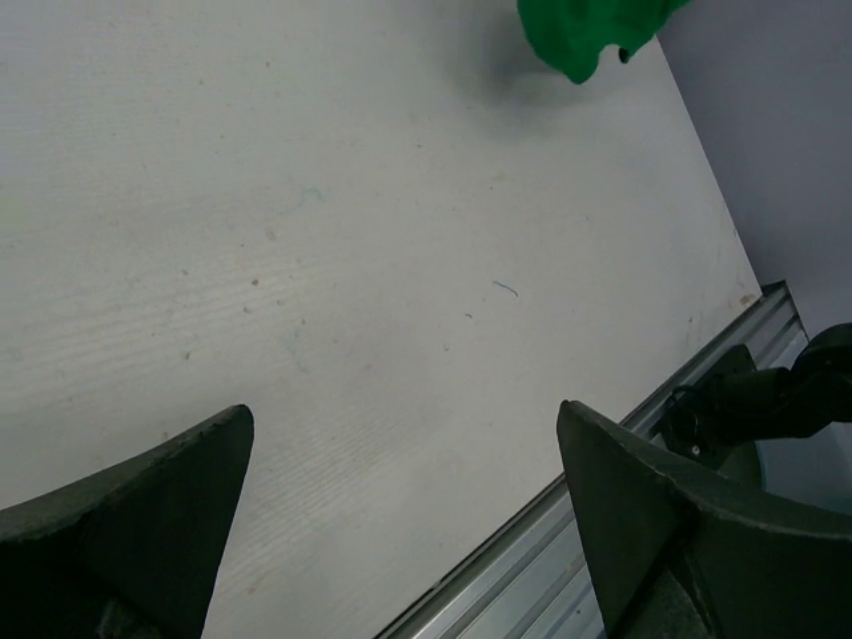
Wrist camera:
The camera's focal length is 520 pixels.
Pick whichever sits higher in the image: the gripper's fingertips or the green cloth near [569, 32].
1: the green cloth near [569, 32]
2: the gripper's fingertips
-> 1
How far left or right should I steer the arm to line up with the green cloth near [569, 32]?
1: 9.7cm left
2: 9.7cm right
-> 2
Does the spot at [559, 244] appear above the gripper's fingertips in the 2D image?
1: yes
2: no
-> 1
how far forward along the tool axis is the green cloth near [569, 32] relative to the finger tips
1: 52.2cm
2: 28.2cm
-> 2
